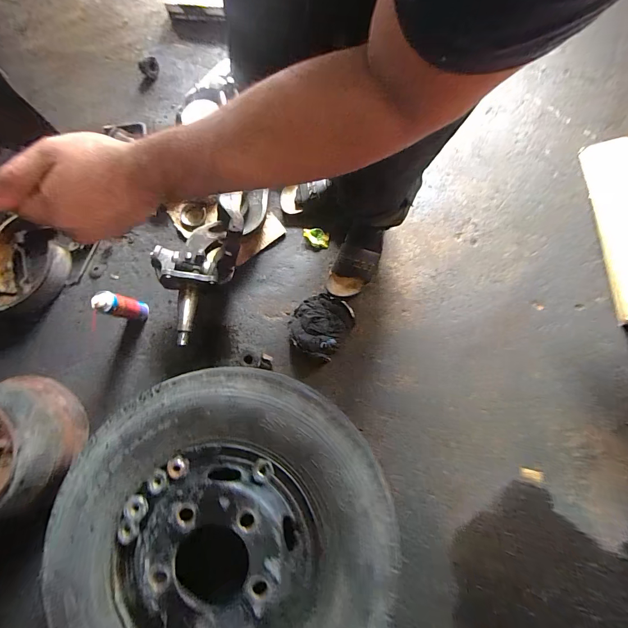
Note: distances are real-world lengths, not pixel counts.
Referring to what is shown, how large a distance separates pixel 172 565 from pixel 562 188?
1.38m

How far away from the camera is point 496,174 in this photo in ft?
3.35

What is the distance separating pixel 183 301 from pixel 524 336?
90.4 centimetres

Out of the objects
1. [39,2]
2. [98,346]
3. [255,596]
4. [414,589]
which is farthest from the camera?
[39,2]

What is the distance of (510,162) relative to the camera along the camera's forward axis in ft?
3.39

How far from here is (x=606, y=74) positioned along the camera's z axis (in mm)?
1146

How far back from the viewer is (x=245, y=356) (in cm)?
90.3

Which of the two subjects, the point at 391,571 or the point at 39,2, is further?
the point at 39,2

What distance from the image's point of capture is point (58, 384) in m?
0.89

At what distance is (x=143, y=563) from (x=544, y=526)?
3.005 feet

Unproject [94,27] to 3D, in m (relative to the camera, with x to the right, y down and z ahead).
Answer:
(-0.748, -0.978, 1.149)

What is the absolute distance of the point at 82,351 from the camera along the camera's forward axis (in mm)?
941

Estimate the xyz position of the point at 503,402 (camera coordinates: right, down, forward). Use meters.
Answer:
(0.491, 0.230, 0.875)

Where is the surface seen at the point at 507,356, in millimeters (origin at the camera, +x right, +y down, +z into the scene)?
(518, 113, 902)

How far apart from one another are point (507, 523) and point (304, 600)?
0.54 m

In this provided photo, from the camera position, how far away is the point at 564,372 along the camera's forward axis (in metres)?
0.89

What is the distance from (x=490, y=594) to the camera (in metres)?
0.84

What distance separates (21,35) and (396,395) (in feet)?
5.63

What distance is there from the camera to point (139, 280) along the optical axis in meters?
0.97

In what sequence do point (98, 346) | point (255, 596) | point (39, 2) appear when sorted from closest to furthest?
point (255, 596) → point (98, 346) → point (39, 2)

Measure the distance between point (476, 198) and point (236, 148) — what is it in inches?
37.38

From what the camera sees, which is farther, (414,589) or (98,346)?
(98,346)

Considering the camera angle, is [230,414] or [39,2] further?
[39,2]
